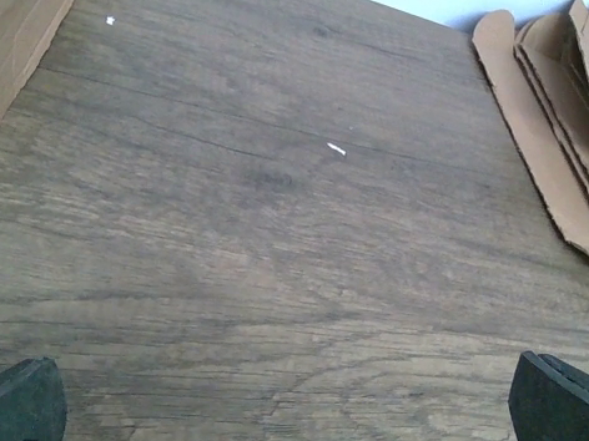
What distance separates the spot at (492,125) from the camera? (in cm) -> about 43.0 cm
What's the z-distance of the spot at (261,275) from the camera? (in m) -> about 0.257 m
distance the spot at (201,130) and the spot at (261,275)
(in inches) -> about 4.2 in
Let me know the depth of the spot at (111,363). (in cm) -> about 20.5 cm
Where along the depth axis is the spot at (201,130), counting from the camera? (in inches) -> about 12.0 in
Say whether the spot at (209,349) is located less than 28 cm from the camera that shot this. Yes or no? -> yes
